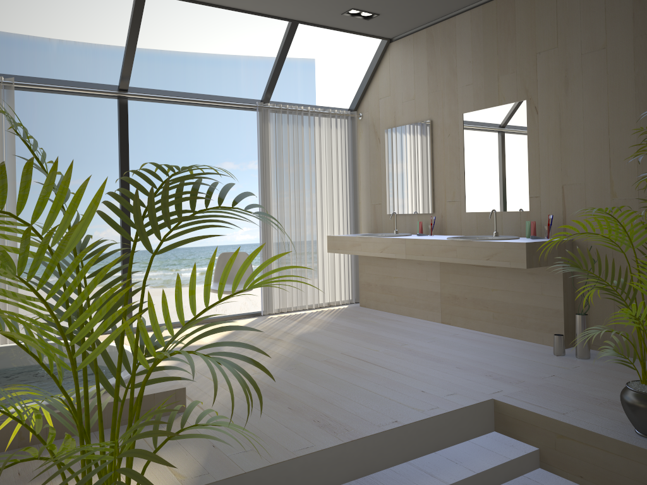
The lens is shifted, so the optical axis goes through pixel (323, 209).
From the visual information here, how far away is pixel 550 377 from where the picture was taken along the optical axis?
3.29m

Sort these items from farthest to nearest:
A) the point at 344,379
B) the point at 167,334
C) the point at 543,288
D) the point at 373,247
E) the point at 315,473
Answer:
the point at 373,247 → the point at 167,334 → the point at 543,288 → the point at 344,379 → the point at 315,473

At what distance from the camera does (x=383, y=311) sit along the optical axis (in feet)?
18.5

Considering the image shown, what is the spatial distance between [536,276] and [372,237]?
60.0 inches

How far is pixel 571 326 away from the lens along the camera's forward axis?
400 cm

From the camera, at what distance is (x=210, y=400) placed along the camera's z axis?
3.04 meters

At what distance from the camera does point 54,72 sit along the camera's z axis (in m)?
14.0

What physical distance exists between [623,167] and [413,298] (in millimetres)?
2225

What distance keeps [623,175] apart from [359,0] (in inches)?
95.8

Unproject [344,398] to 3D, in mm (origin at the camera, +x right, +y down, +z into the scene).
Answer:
(114, 1023, 3013)

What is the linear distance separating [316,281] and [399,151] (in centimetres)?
157

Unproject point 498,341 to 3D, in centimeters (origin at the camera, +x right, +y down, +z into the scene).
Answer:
(132, 100, 424)

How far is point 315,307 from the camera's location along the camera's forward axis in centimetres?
588

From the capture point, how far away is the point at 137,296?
14.8 meters

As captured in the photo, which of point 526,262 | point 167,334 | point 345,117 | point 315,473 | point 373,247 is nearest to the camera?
point 315,473

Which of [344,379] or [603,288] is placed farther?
[344,379]

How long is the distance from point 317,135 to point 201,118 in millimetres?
10306

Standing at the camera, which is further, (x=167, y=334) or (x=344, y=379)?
(x=167, y=334)

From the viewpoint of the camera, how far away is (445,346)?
412 centimetres

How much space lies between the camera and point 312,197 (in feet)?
19.0

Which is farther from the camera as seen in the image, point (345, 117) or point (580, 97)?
point (345, 117)

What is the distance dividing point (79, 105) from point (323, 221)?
10.8 m

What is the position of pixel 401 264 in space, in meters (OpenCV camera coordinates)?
(0.75, 0.54, 5.39)
